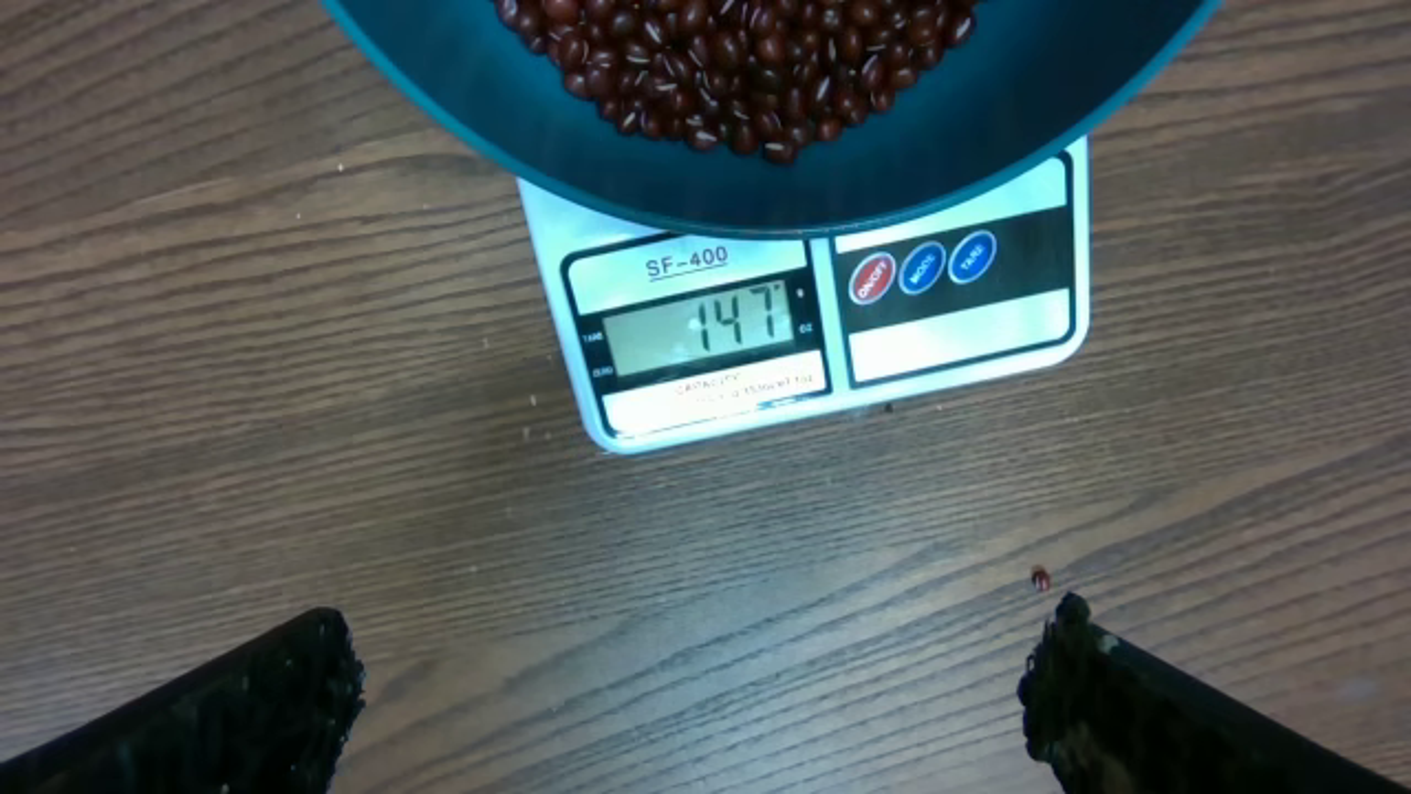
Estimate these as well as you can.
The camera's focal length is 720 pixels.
Assuming the axes x right, y down, z forward, what is the location of the display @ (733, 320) in cm relative to the camera?

(0.7, -2.2, 20.5)

